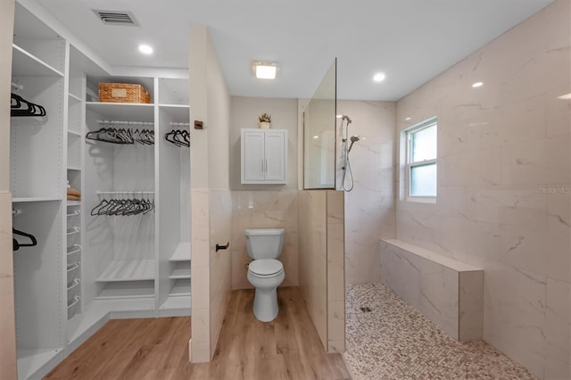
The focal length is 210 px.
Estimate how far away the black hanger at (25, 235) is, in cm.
138.5
